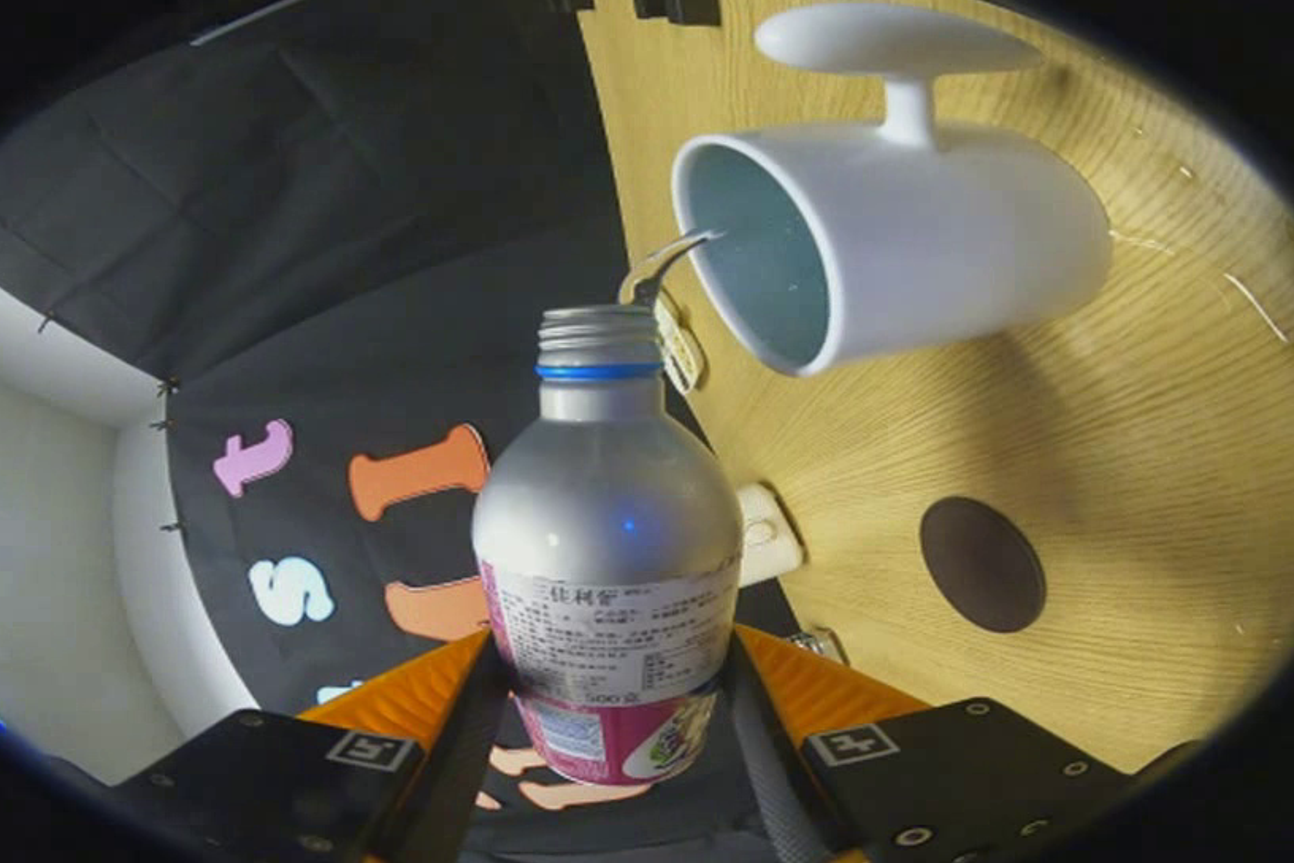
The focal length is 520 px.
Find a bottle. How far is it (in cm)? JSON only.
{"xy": [608, 529], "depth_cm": 9.5}
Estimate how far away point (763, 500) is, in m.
0.424
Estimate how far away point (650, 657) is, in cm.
10.3
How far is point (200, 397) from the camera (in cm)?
81.8
